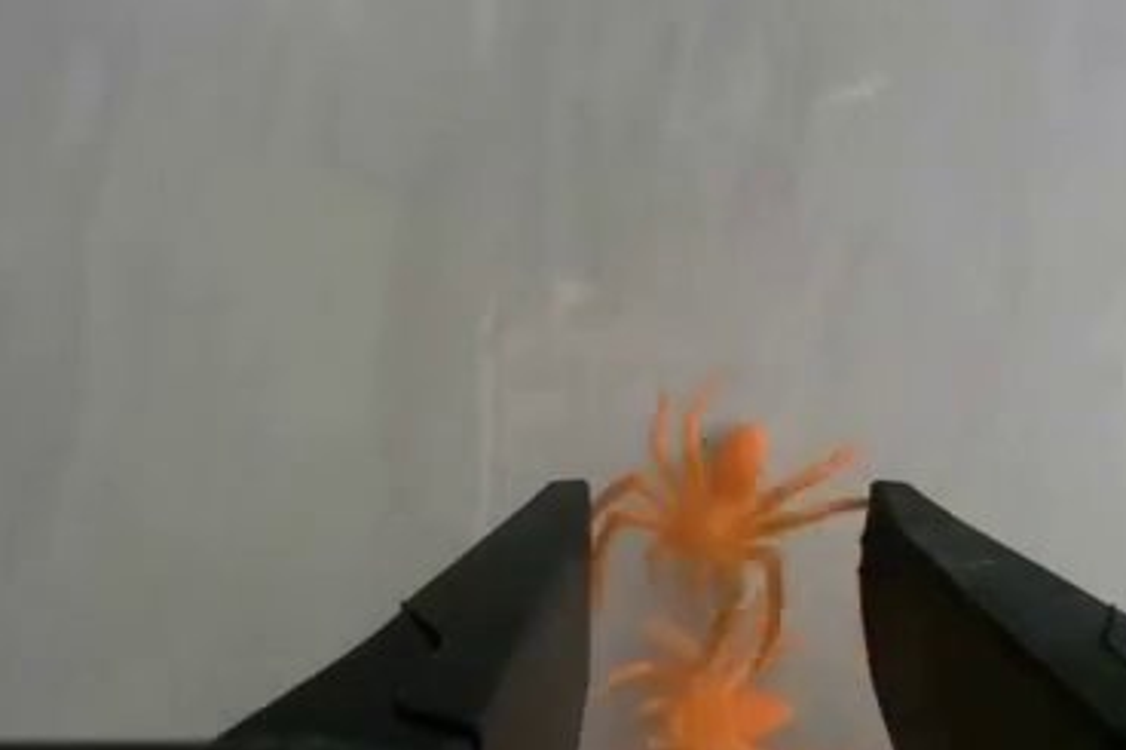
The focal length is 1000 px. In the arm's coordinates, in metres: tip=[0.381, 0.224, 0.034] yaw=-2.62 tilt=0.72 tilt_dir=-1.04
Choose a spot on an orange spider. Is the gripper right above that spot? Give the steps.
Orange spider: at (720, 476)
Spot straight below the gripper: (723, 595)
Offset right in the image ≈ 0.000 m
Offset up in the image ≈ 0.018 m
Image right, in the arm's axes = (cos(yaw), sin(yaw)) = (cos(-2.62), sin(-2.62)) = (-0.867, -0.498)
Image up, in the arm's axes = (-sin(yaw), cos(yaw)) = (0.498, -0.867)
Move = offset right * image right + offset up * image up = 0.000 * (-0.867, -0.498) + 0.018 * (0.498, -0.867) = (0.009, -0.016) m
Goal = tip + move = (0.381, 0.224) + (0.009, -0.016) = (0.390, 0.208) m
Length of the move = sqrt(0.009^2 + (-0.016)^2) = 0.018 m
Lined up (within 0.02 m)? 0.018 < 0.02, so yes
